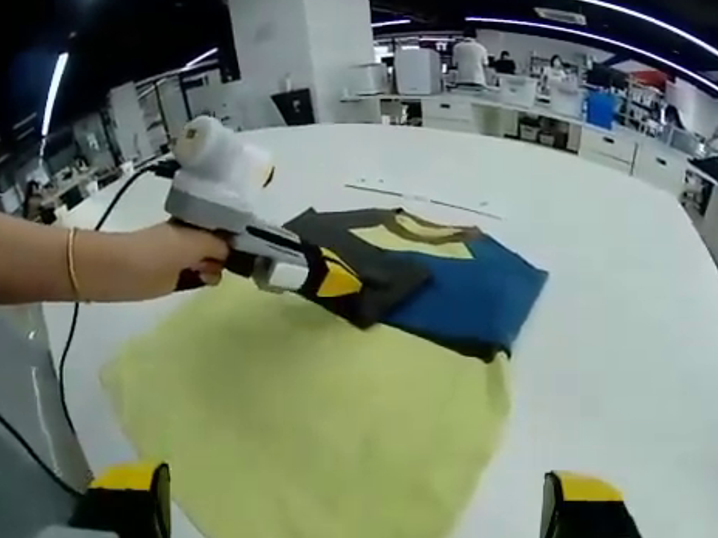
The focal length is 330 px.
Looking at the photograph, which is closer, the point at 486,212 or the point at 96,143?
the point at 486,212

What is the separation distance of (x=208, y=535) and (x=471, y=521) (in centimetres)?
17.1

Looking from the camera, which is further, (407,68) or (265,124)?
(265,124)

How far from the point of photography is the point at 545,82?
174.7 cm

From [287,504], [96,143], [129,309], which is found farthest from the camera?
[96,143]

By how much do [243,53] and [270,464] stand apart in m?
3.694

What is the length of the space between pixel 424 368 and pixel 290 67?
3167 mm

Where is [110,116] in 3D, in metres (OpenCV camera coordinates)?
(-4.556, -3.136, 4.311)

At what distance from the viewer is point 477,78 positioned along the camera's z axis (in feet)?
12.210

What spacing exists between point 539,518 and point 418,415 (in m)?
0.117

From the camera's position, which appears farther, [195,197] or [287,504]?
[195,197]

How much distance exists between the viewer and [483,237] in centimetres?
40.3

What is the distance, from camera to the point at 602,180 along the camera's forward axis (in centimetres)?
63.5

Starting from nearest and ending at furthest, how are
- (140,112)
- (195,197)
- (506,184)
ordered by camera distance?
(195,197), (506,184), (140,112)

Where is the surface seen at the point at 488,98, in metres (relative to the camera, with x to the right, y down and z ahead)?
(0.986, -1.359, 2.133)

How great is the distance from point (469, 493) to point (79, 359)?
450 millimetres

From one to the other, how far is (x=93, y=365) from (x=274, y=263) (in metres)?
0.278

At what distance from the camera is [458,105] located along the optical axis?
2091 millimetres

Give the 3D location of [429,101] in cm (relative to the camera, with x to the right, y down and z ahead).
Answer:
(52.3, -127.7, 217.3)

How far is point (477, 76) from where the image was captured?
3709mm

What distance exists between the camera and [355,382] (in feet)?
0.796

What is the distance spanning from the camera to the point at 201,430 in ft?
0.696

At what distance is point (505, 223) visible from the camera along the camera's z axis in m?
0.443
